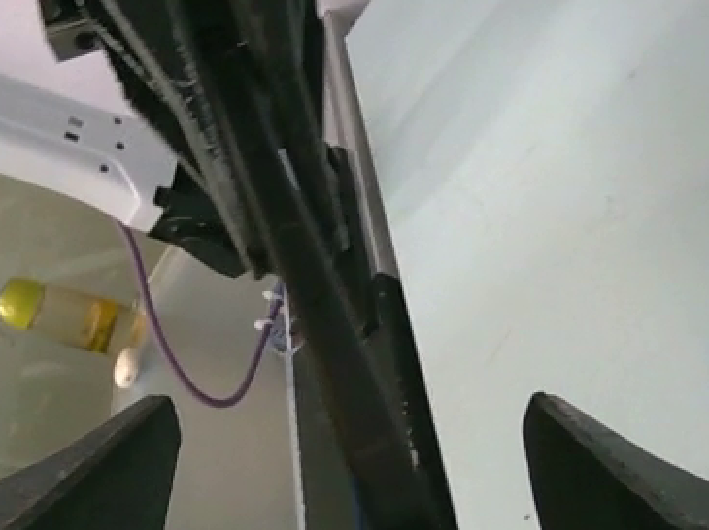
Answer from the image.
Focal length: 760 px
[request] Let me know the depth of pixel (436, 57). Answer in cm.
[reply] About 57.7 cm
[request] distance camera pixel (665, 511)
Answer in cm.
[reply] About 8.2 cm
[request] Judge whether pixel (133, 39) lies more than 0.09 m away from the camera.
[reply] Yes
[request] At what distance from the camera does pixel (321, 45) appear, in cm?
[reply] About 18.5 cm
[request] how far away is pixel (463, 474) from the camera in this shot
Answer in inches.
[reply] About 16.0 in
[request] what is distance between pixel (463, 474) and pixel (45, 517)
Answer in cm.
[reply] About 34.8 cm
